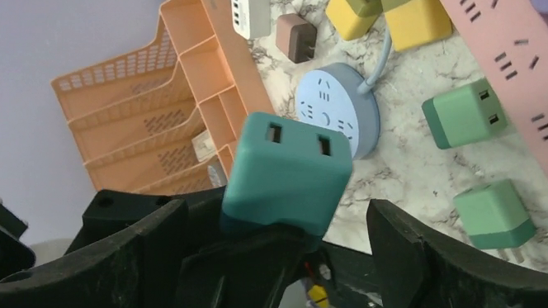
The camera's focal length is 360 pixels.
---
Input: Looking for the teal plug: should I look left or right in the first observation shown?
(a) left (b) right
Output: (b)
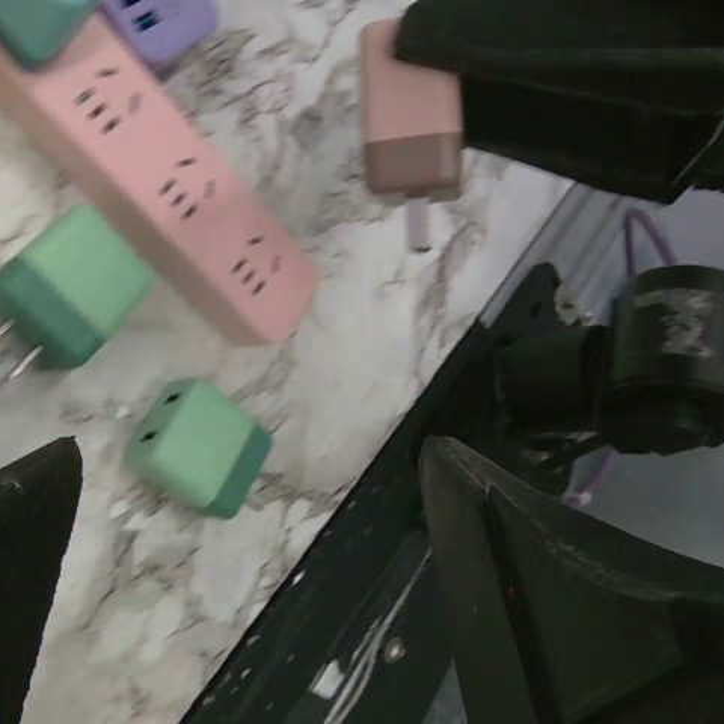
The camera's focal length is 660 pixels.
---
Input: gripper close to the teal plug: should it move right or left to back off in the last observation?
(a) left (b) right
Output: (b)
